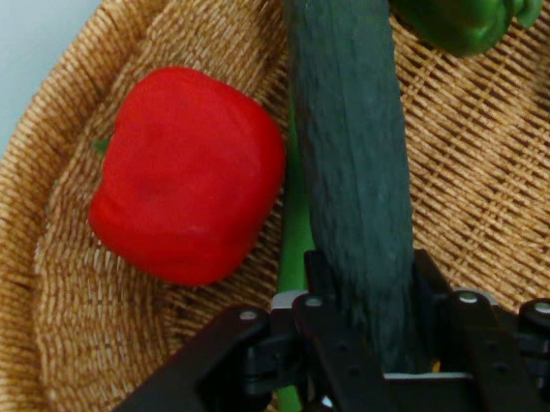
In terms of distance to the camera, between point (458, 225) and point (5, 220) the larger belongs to point (458, 225).
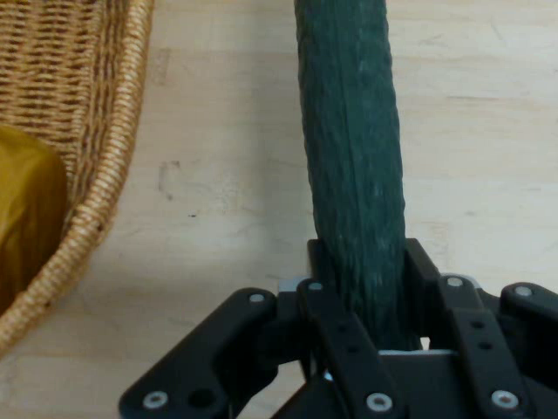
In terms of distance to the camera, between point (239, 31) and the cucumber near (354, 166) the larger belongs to point (239, 31).
